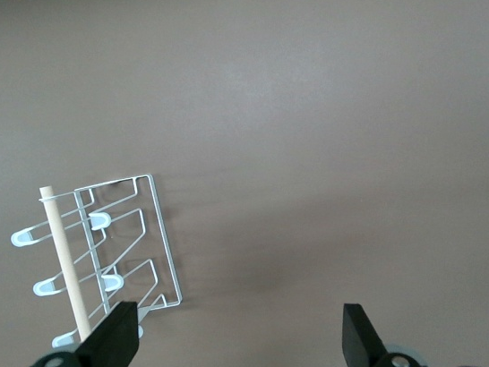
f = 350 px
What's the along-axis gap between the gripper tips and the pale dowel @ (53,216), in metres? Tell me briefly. The approach-axis offset between the TCP and the pale dowel @ (53,216) is 0.246 metres.
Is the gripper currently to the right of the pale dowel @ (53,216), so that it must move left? yes
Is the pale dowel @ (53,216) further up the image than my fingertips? Yes.
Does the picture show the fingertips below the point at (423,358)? No.
